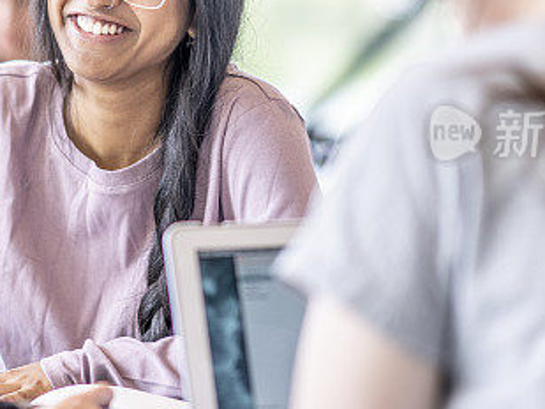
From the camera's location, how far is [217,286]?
1.50m

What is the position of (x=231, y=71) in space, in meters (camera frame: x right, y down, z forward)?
(-0.05, -0.17, 2.05)

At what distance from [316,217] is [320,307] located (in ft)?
0.21

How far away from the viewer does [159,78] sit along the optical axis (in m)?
2.05

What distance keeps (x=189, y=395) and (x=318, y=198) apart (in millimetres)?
520

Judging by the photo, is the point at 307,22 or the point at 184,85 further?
the point at 307,22

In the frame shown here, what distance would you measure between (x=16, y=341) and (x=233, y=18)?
501 millimetres

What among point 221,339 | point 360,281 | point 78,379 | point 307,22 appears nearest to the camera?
point 360,281

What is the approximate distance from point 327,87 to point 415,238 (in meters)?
4.53

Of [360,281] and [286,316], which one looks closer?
[360,281]

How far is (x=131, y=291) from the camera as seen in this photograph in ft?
6.26

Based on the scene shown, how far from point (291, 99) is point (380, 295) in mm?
961

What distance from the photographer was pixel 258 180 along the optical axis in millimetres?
1902

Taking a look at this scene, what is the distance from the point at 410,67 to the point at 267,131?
2.62ft

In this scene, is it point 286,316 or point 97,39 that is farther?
point 97,39

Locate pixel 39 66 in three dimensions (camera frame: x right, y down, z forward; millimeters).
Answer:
(-312, -186, 2090)

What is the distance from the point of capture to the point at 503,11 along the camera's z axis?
1.21 meters

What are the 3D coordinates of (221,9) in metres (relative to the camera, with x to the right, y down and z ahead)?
(-0.07, -0.25, 2.02)

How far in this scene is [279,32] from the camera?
576 cm

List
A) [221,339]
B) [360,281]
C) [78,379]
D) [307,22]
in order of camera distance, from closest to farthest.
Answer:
[360,281], [221,339], [78,379], [307,22]

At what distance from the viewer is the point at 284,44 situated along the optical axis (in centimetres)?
578

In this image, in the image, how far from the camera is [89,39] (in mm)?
1969

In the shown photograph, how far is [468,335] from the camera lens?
1129 millimetres
